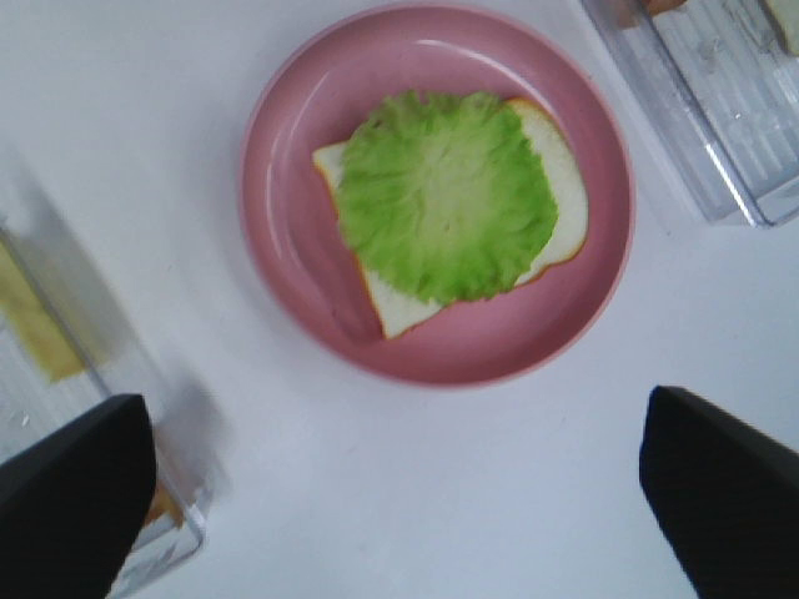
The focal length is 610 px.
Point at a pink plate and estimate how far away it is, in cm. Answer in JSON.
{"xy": [395, 49], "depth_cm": 33.3}
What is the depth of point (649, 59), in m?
0.323
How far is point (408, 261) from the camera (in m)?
0.318
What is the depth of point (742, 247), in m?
0.367
